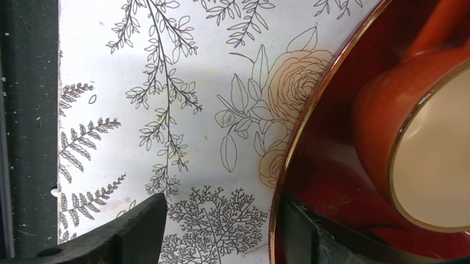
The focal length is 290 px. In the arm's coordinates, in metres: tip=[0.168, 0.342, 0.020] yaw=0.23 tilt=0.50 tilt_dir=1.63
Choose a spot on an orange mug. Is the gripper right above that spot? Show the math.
Orange mug: at (428, 109)
Where the gripper would land: (219, 189)
Error right in the image ≈ 0.058 m
Error up in the image ≈ 0.055 m
Image right, in the arm's axes = (cos(yaw), sin(yaw)) = (cos(0.23), sin(0.23)) = (0.974, 0.228)
Image up, in the arm's axes = (-sin(yaw), cos(yaw)) = (-0.228, 0.974)
Move = error right · image right + error up · image up = 0.058 · (0.974, 0.228) + 0.055 · (-0.228, 0.974) = (0.044, 0.067) m
Goal = tip + move = (0.168, 0.342) + (0.044, 0.067) = (0.212, 0.409) m
Length of the move = √(0.044² + 0.067²) = 0.080 m
Lined up (within 0.02 m)? 0.080 ≥ 0.02, so no
